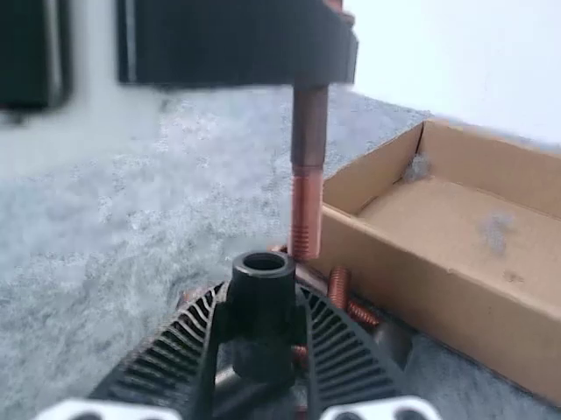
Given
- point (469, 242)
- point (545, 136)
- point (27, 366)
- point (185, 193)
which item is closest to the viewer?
point (27, 366)

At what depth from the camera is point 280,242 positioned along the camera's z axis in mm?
226

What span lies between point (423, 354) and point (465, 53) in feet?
1.013

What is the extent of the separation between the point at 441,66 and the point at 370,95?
0.268ft

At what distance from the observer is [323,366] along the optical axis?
0.274ft

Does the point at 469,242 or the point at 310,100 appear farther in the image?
the point at 469,242

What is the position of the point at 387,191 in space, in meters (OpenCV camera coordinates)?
(0.068, -0.013, 0.275)

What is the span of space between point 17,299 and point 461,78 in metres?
0.391

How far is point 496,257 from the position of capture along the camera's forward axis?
0.223m

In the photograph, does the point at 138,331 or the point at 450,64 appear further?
the point at 450,64

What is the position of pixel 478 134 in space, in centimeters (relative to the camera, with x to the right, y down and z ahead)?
(12.7, -5.1, 26.7)

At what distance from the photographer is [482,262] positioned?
219 mm

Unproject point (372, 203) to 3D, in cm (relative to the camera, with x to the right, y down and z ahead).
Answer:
(5.5, -0.5, 26.2)

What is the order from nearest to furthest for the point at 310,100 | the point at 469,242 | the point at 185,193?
the point at 310,100 → the point at 469,242 → the point at 185,193

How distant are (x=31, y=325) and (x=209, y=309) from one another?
11.2cm

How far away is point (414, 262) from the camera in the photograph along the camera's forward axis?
162mm

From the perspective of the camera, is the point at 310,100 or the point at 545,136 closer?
the point at 310,100

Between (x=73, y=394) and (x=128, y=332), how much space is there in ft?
0.101

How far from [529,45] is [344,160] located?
0.192 meters

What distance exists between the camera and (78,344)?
0.540 feet

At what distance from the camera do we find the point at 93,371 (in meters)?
0.155

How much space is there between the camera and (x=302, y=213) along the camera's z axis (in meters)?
0.108

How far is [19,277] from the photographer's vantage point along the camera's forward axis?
7.59 inches
